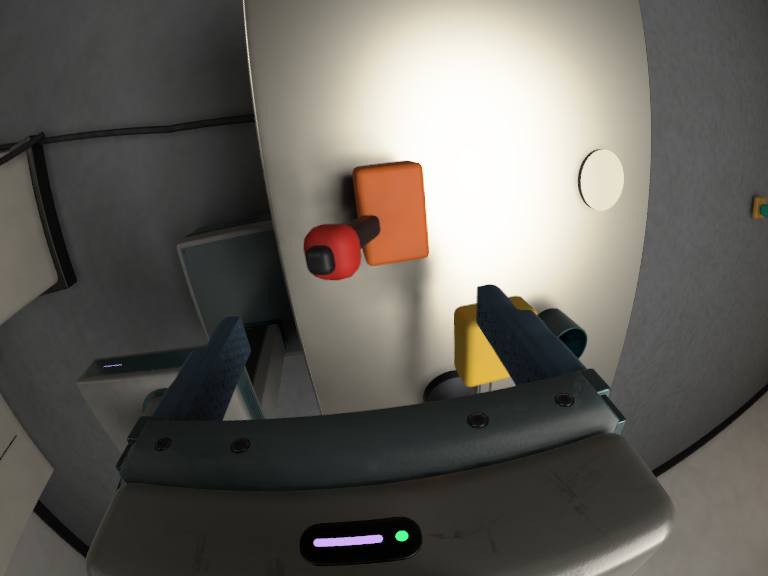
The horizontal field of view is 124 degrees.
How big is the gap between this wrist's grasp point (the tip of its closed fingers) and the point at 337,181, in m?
0.348

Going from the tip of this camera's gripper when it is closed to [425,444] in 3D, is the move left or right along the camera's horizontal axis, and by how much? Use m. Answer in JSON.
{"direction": "right", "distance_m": 0.019}

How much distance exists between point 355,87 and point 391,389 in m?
0.498

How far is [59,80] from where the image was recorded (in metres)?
0.860

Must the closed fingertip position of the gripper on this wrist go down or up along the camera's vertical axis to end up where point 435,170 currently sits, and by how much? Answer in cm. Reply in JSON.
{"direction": "up", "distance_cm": 18.2}

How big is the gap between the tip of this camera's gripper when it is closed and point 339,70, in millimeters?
391

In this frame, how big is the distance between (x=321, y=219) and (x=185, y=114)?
1.040 metres

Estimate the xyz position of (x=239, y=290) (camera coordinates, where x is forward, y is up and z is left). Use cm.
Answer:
(112.4, -0.8, 48.7)

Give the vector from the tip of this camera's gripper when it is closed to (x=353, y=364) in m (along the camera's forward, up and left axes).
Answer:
(0.426, -0.115, 0.041)

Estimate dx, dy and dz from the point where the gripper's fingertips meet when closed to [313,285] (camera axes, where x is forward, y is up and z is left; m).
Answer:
(0.359, 0.019, 0.094)

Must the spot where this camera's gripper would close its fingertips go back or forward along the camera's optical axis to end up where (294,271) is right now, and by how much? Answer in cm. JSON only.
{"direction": "forward", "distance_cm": 34.5}

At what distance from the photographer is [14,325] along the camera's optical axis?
1.217 meters

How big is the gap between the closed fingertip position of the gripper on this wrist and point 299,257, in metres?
0.361

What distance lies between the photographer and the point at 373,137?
0.450 meters

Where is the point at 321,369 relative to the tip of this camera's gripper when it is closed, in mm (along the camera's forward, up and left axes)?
(421, -123, 95)

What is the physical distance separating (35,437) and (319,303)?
288.2 cm

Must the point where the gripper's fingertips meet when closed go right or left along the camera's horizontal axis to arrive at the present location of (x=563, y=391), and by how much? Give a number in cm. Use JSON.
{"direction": "right", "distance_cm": 5.2}

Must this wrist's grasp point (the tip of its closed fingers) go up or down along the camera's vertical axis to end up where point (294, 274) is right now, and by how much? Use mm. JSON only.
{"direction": "up", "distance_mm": 35}

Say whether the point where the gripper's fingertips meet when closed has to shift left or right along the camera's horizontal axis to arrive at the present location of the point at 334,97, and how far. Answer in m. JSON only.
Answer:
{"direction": "left", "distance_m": 0.055}

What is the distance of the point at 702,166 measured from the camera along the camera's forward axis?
1484 millimetres
